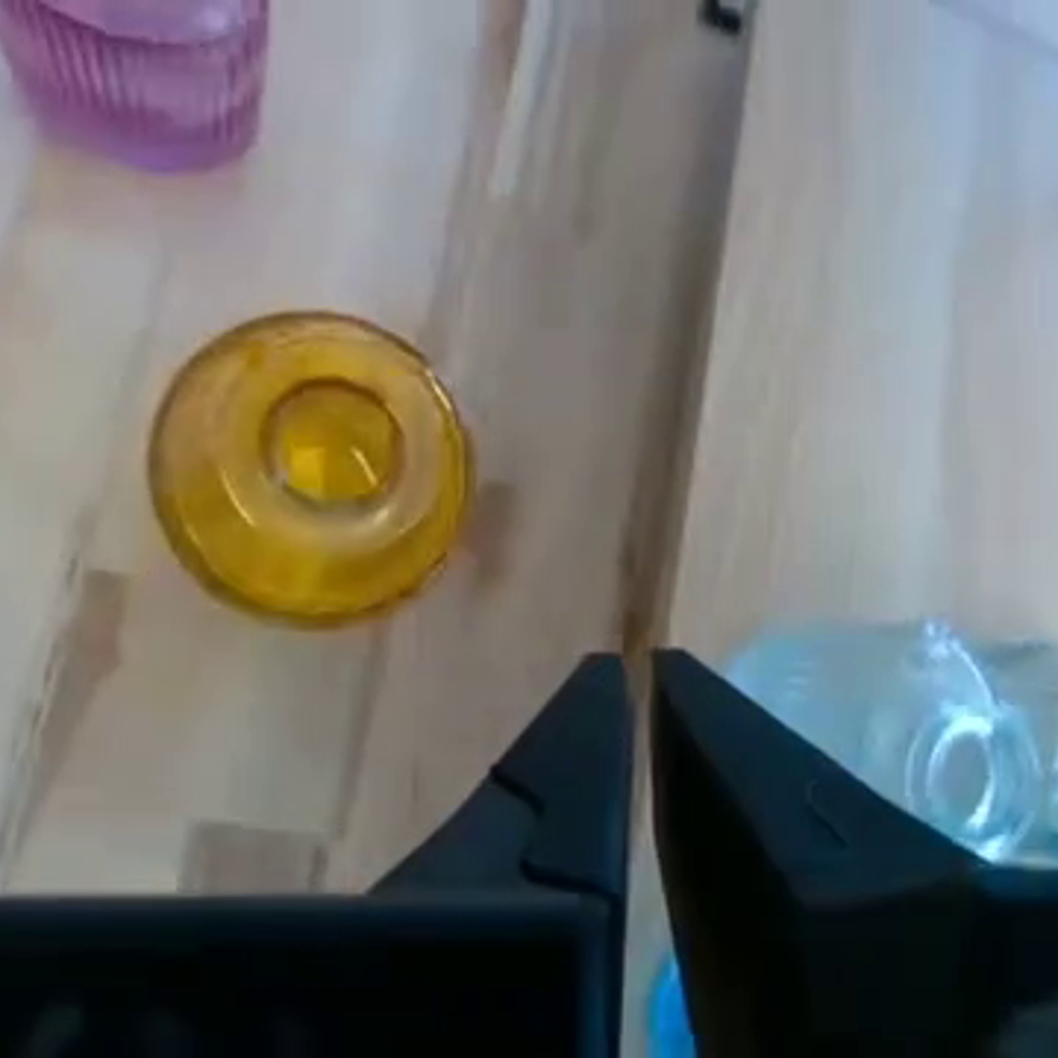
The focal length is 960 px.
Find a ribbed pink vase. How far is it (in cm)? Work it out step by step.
Position in the image: (139, 72)
Edges: (19, 85), (263, 85)
Size in pixels = 263 − 19 = 244 px
Actual size ≈ 6.5 cm
Depth = focal length × actual size / size in pixels = 960 × 6.5 / 244 = 25.6 cm
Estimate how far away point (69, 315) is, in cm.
27.3
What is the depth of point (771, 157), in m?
0.30
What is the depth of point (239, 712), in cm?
27.6
